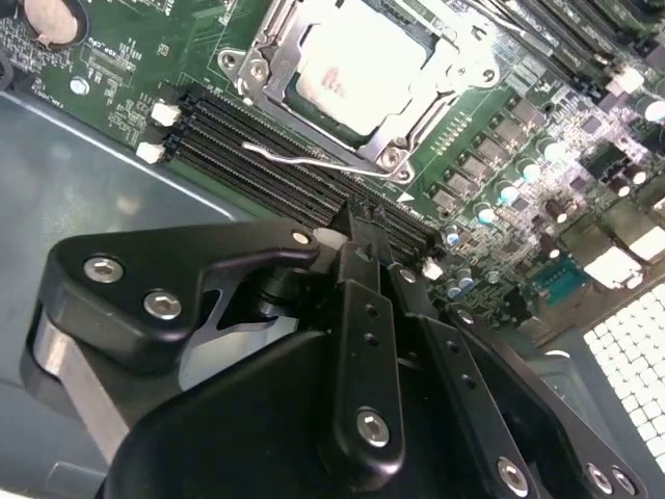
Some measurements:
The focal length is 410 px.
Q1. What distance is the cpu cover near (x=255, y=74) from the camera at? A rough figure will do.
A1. 17 centimeters

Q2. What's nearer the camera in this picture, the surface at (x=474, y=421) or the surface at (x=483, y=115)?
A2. The surface at (x=474, y=421)

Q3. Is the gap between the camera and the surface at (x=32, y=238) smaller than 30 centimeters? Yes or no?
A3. Yes

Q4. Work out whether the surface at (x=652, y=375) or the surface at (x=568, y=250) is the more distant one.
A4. The surface at (x=568, y=250)

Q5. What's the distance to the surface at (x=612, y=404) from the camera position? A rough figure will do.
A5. 18 centimeters

